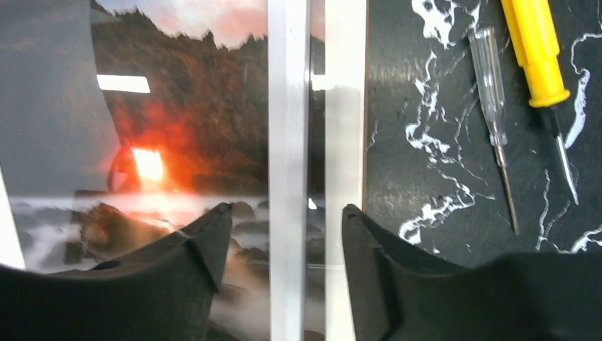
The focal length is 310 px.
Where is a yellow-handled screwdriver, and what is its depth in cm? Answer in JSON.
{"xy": [527, 13], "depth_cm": 17.0}
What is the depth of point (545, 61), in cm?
17.2
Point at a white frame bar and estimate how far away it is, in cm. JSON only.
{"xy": [282, 20], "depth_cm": 19.4}
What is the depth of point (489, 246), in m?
0.216
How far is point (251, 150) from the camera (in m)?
0.216
